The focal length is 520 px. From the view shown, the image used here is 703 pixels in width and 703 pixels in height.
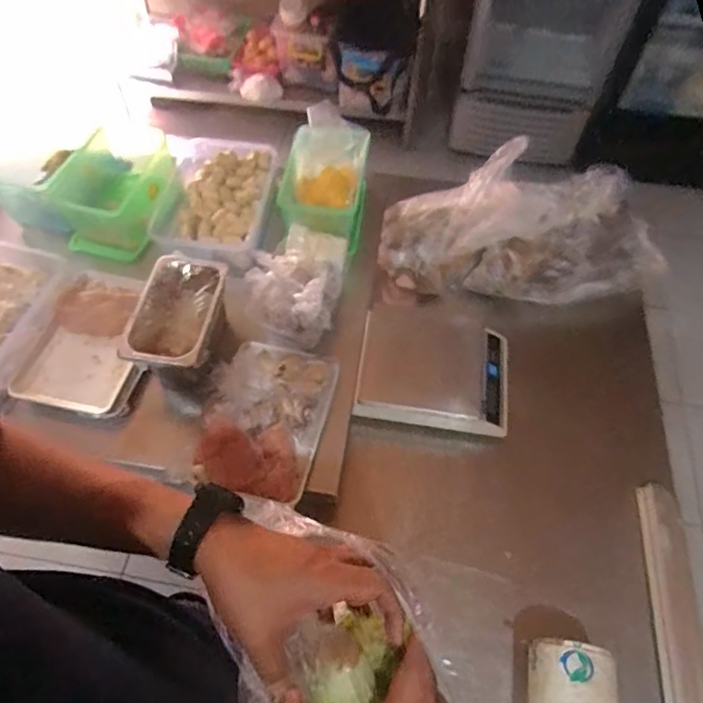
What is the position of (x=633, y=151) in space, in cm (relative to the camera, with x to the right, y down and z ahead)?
(111.1, -78.8, 206.3)

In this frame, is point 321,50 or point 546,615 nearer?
point 546,615

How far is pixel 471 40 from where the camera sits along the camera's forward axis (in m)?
2.003

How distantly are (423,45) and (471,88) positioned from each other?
26.4 centimetres

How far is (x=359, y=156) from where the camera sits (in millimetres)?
894

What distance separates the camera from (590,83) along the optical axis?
7.006ft

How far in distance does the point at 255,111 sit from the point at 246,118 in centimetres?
5.1

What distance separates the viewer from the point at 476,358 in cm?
80.6

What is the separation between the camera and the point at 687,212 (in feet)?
6.847

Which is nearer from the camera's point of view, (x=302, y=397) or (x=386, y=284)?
(x=302, y=397)

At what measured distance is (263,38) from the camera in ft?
6.967

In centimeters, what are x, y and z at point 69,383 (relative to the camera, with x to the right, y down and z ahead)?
(-37.9, 4.3, 70.3)

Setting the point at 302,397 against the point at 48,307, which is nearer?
the point at 302,397

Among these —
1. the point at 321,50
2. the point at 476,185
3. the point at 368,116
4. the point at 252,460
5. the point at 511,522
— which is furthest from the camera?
the point at 368,116

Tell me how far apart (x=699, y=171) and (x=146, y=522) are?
2.341 metres

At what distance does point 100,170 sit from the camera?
0.941 meters

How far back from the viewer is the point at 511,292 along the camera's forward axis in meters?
0.946

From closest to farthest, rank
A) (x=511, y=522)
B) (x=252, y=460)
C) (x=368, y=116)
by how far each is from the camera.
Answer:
(x=252, y=460)
(x=511, y=522)
(x=368, y=116)

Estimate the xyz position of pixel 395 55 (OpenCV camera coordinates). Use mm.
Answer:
(167, -1125, 1991)

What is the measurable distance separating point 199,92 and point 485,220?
176.1cm

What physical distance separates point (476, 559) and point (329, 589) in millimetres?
417

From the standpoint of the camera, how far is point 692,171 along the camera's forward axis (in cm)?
201.2

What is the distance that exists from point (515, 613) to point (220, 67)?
83.96 inches
